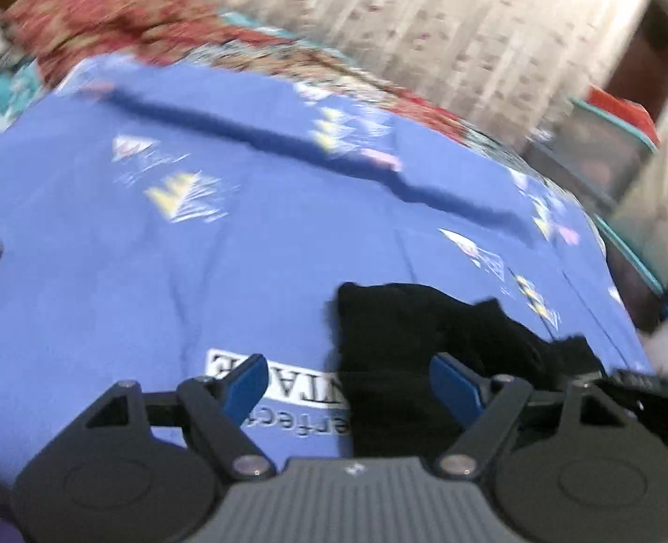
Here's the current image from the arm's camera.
Does point (602, 418) appear closer to the camera than point (416, 403) in this picture? Return a boolean. Answer: True
What is the depth value of point (116, 113)? Roughly is fine. Tell me briefly. Answer: Looks like 0.51 m.
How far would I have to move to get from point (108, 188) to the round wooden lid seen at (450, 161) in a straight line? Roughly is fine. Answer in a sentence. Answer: There isn't a round wooden lid in this view.
Give the pixel coordinates of the blue bedsheet. Answer: (158, 245)
